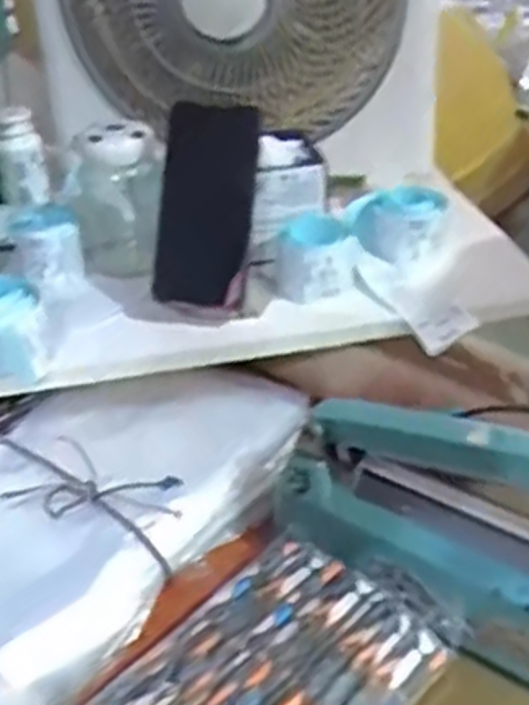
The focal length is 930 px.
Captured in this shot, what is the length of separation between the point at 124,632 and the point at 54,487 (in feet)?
0.40

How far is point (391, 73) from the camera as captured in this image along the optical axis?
864 millimetres

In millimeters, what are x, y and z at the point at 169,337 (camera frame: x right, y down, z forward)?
(-75, -12, 744)

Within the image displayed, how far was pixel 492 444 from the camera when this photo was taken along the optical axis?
0.57 metres

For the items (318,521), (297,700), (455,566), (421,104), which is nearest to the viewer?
(297,700)

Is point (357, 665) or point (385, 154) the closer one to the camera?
point (357, 665)

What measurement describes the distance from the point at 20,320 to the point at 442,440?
0.32 m

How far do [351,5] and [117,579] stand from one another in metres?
0.54

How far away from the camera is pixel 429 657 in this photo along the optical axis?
0.58 meters

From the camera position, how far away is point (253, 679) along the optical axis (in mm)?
562

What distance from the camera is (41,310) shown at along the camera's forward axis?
692mm

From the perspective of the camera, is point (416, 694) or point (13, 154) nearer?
point (416, 694)

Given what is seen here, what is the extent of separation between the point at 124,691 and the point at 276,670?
92 millimetres

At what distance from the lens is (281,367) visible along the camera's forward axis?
0.81 metres

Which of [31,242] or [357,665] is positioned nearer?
[357,665]

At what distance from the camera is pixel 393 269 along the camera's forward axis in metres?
0.79

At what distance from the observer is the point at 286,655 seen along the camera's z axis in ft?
1.89

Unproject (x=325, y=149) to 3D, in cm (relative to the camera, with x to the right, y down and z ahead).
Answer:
(5.9, -19.7, 88.8)

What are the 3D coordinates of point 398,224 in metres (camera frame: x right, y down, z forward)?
(0.116, -0.111, 0.791)

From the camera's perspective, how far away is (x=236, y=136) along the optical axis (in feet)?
2.29

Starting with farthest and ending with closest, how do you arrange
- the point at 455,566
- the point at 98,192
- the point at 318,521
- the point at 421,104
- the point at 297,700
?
1. the point at 421,104
2. the point at 98,192
3. the point at 318,521
4. the point at 455,566
5. the point at 297,700

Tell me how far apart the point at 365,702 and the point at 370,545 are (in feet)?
0.41

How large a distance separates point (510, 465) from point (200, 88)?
0.53m
